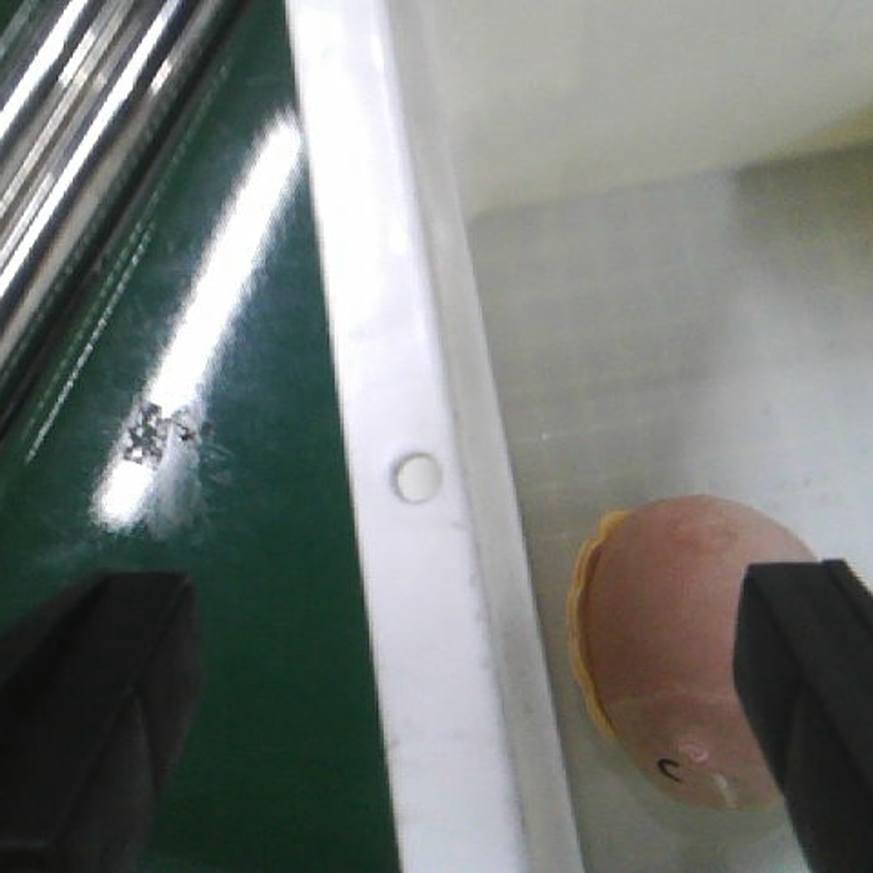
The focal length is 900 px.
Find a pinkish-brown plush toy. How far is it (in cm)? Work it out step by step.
Position in the image: (675, 637)
Edges: (660, 788), (702, 494)
Apparent size = sqrt((702 - 660)^2 + (788 - 494)^2) = 297 px
Real size ≈ 8.1 cm
Depth = focal length * real size / apparent size = 900 * 8.1 / 297 = 24.5 cm
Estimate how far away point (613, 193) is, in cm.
35.8
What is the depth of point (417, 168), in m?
0.143
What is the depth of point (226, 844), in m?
0.309
